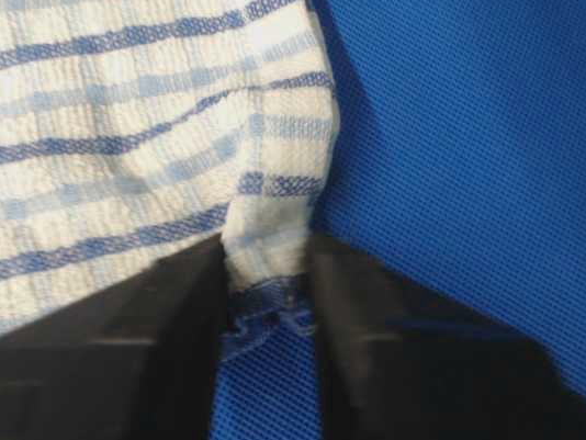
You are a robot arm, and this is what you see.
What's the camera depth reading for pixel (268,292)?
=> 16.0 centimeters
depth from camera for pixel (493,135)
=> 18.2 centimeters
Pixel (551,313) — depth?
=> 17.6 centimeters
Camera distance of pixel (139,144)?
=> 17.2 centimeters
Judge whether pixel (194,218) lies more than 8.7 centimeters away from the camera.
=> yes
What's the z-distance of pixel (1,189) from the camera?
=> 16.2 centimeters
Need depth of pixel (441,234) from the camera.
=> 17.6 centimeters
